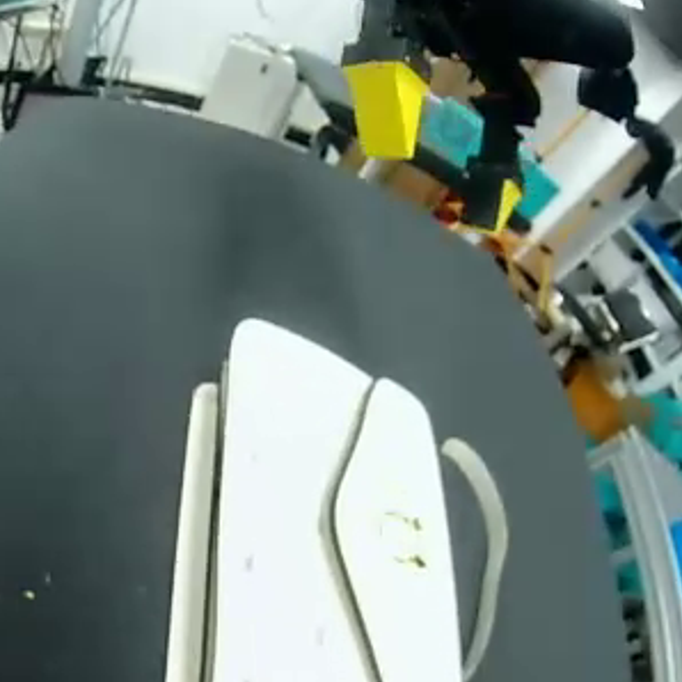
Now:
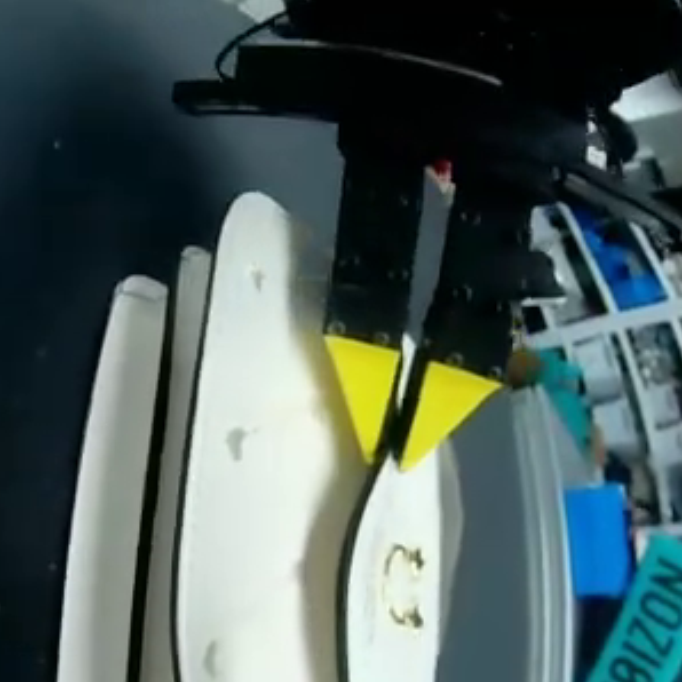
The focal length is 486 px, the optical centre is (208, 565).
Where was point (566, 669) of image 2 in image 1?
out of view
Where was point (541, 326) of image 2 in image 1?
[647, 369]
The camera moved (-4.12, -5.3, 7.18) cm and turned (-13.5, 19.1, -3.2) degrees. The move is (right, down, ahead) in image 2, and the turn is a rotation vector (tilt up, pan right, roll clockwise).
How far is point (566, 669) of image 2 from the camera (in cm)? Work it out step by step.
In image 1: out of view, so can't triangulate
Depth by eye ≈ 64.7 cm
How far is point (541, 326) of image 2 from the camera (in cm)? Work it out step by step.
In image 1: (647, 369)
Lens distortion: too large to triangulate
Depth by eye ≈ 213.7 cm
